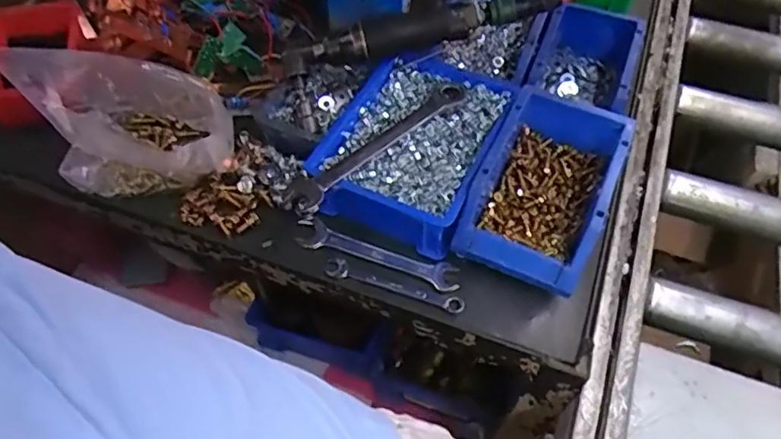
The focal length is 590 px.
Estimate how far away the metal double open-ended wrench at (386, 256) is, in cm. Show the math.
Edge pixels: (297, 237), (457, 288)
Real span across the view ≈ 15.6 cm
Span in pixels = √((457 − 297)² + (288 − 237)²) = 168 px
Depth = focal length × real span ÷ span in pixels = 590 × 15.6 ÷ 168 = 54.8 cm
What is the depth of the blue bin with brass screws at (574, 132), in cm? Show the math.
Edge pixels: (581, 103), (513, 277)
Real span across the view ≈ 17.6 cm
Span in pixels = √((581 − 513)² + (277 − 103)²) = 187 px
Depth = focal length × real span ÷ span in pixels = 590 × 17.6 ÷ 187 = 55.5 cm
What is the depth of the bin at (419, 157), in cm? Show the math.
Edge pixels: (443, 62), (371, 228)
Real span across the view ≈ 18.0 cm
Span in pixels = √((443 − 371)² + (228 − 62)²) = 181 px
Depth = focal length × real span ÷ span in pixels = 590 × 18.0 ÷ 181 = 58.7 cm
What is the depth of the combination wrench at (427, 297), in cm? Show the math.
Edge pixels: (325, 264), (464, 309)
Real span across the view ≈ 13.1 cm
Span in pixels = √((464 − 325)² + (309 − 264)²) = 146 px
Depth = focal length × real span ÷ span in pixels = 590 × 13.1 ÷ 146 = 52.9 cm
